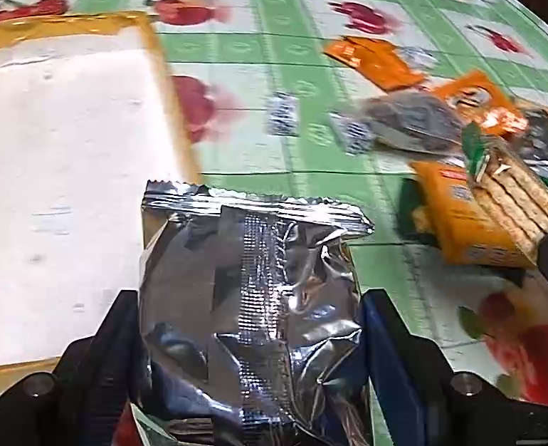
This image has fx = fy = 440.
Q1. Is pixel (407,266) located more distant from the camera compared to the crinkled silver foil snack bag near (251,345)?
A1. yes

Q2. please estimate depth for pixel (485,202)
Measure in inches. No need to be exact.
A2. Depth: 5 in.

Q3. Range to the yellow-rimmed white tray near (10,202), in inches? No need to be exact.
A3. That's 9 in.

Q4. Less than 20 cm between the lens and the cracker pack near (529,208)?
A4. yes

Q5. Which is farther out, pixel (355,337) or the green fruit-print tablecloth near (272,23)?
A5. The green fruit-print tablecloth near (272,23) lies farther out.

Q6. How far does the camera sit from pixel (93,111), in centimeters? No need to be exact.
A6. Its depth is about 29 cm.

